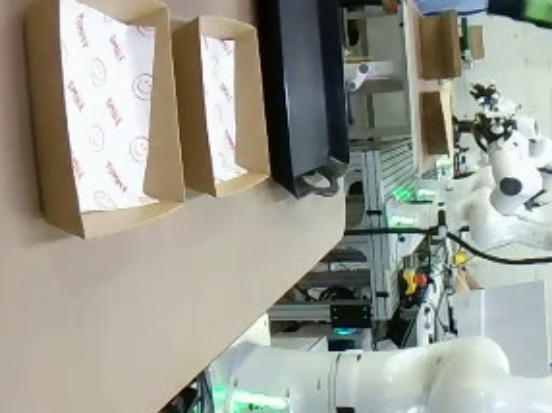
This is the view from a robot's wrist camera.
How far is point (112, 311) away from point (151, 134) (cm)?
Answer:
13 centimeters
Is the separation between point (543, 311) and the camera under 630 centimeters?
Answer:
yes
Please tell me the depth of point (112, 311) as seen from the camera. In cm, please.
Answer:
46 centimeters
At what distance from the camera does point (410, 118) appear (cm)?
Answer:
248 centimeters
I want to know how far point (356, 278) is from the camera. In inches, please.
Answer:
101 inches
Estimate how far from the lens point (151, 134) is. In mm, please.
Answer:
496 millimeters
